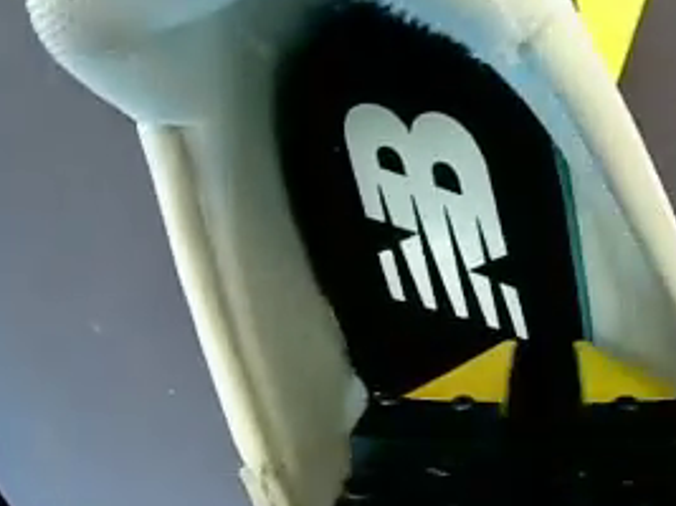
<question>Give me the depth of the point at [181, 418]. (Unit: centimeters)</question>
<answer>Somewhere near 21.5 centimeters.</answer>
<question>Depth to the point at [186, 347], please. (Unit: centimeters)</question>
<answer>Around 20.0 centimeters.</answer>
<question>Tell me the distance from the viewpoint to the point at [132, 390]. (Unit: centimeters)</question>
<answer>22.1 centimeters.</answer>
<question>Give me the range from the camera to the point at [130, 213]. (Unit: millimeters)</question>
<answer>I'd say 190 millimeters.</answer>
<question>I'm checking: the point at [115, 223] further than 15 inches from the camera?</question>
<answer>No</answer>
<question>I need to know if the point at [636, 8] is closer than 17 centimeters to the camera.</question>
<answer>Yes</answer>
